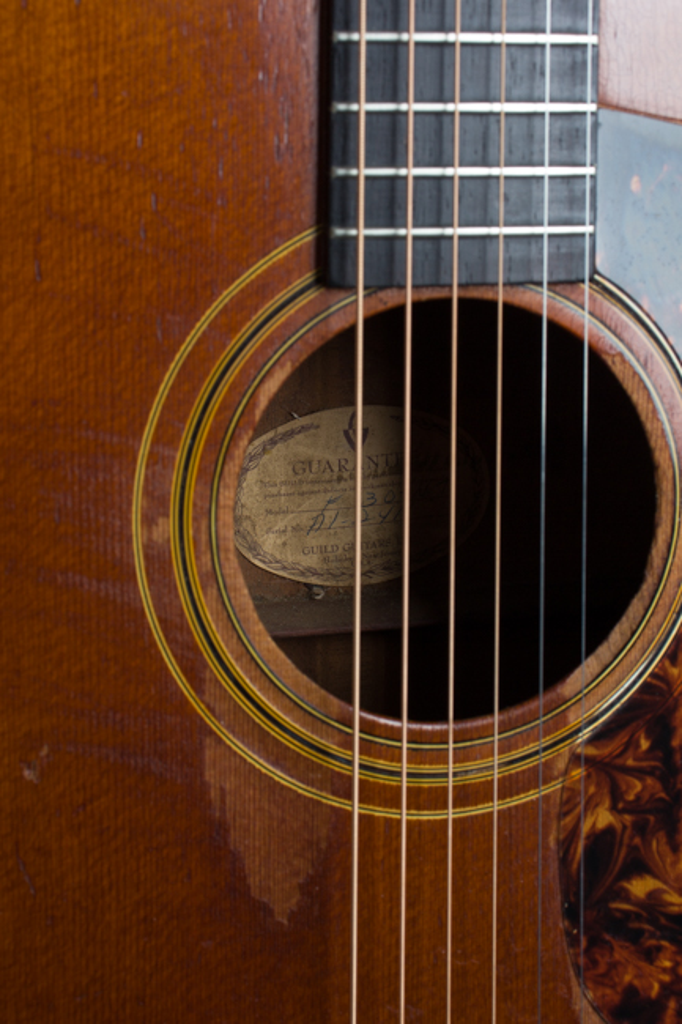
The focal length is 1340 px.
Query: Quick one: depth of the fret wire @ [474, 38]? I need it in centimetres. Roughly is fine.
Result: 29
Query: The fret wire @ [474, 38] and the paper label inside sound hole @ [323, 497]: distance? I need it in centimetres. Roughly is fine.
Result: 12
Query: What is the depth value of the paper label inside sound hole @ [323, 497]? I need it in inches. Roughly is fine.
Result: 14
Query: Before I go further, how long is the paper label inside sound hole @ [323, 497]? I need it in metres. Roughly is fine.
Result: 0.07
